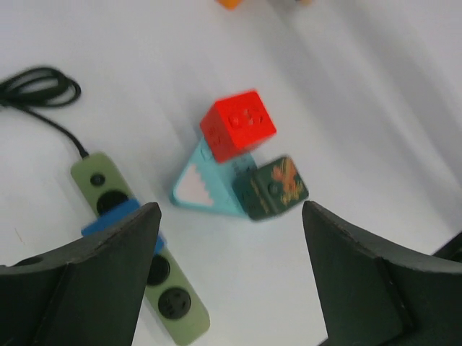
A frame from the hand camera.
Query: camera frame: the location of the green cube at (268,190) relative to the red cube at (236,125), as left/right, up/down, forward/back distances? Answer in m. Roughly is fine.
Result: 0.03 right, 0.07 down and 0.00 back
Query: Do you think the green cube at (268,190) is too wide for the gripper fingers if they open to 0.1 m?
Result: no
